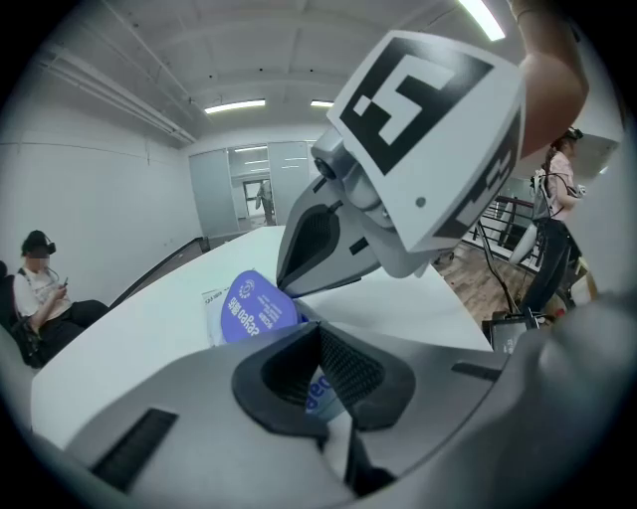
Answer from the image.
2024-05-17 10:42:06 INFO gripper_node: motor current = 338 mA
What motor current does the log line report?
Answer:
338 mA
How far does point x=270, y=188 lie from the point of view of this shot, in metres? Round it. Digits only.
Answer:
3.9
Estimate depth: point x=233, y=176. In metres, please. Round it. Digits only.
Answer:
3.5
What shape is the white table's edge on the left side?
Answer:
It looks curved and rounded.
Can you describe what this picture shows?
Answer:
A fisheye view shows two grey grippers, one with a black-and-white marker block on it, at a white table with a purple printed item, with people in the room behind.
